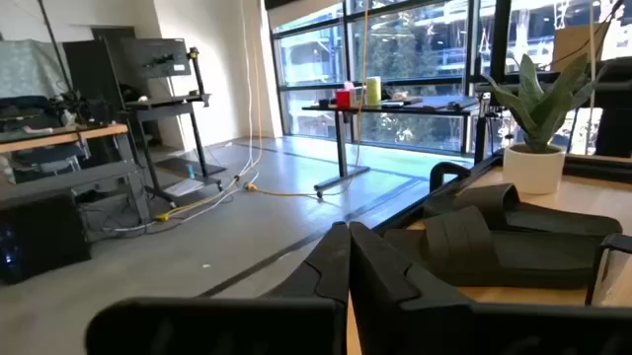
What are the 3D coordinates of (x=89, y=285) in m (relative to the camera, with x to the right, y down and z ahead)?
(-1.459, 0.661, 2.010)

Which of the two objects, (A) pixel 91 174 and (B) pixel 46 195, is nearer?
(B) pixel 46 195

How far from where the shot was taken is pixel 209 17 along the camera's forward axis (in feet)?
16.034

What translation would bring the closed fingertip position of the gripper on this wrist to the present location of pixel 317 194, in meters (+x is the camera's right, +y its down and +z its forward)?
(-0.025, 0.108, 2.970)

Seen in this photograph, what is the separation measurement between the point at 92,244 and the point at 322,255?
313.0 cm

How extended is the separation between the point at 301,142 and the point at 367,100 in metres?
2.767

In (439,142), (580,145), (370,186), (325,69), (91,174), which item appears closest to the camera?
(580,145)

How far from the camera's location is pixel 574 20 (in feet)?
8.396

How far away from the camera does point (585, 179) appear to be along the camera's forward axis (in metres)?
0.621

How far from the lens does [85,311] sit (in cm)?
176.5

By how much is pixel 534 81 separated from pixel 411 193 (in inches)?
93.62

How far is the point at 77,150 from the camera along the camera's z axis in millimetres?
2632

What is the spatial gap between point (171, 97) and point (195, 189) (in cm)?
91.5

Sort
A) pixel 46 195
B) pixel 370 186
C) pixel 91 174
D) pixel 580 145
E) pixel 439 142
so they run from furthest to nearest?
pixel 439 142 > pixel 370 186 > pixel 91 174 > pixel 46 195 > pixel 580 145

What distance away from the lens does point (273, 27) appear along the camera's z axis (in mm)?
5211

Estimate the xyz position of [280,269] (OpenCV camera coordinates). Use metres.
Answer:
(-0.234, 0.542, 1.965)

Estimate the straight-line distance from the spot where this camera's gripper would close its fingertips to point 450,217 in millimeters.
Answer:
328

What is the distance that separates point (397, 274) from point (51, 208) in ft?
9.188

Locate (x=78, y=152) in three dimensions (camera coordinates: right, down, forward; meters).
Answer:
(-2.007, -0.244, 2.640)

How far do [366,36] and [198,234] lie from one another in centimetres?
317.6

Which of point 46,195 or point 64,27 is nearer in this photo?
point 46,195

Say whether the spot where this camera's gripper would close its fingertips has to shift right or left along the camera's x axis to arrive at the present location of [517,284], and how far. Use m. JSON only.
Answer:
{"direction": "right", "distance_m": 0.210}

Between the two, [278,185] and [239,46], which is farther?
[239,46]

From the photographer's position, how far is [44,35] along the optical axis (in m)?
3.684

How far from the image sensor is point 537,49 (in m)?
2.876

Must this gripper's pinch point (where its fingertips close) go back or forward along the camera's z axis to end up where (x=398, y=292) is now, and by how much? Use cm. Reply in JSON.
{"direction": "back", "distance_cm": 4.9}

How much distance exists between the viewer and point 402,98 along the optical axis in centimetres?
261.3
